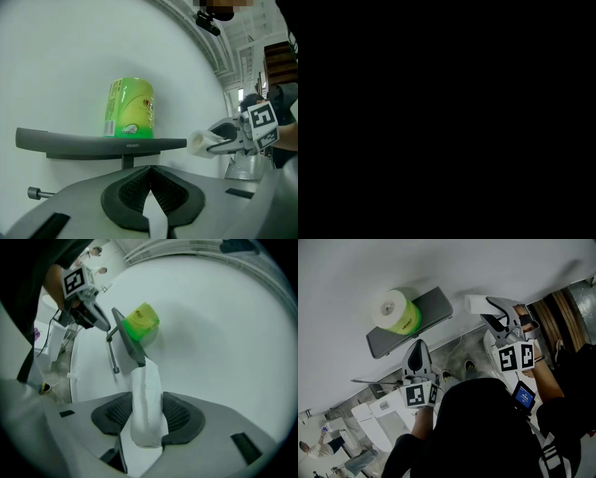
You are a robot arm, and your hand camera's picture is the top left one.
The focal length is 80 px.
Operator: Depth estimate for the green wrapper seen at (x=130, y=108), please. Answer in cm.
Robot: 12.4 centimeters
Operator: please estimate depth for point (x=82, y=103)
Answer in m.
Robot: 0.152 meters
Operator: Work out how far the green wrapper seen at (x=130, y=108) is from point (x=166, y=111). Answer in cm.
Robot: 19.1 centimeters
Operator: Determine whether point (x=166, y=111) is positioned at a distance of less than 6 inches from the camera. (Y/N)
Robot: N
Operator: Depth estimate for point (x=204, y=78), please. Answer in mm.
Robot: 748 millimeters
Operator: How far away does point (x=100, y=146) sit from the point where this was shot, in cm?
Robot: 8.4 centimeters
